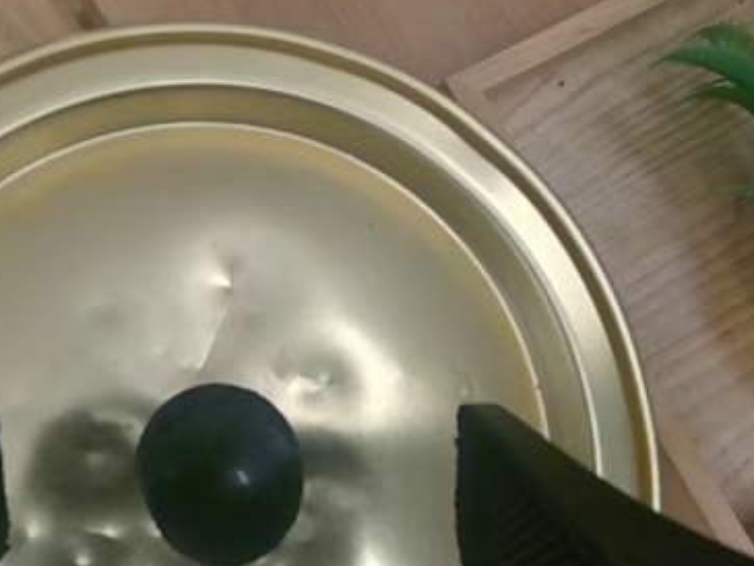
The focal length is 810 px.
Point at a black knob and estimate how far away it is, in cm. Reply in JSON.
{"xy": [220, 469], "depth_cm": 11.8}
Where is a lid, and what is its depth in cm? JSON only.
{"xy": [259, 242], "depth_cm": 15.6}
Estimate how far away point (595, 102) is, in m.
0.248
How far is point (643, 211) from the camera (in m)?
0.243
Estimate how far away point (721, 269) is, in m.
0.244
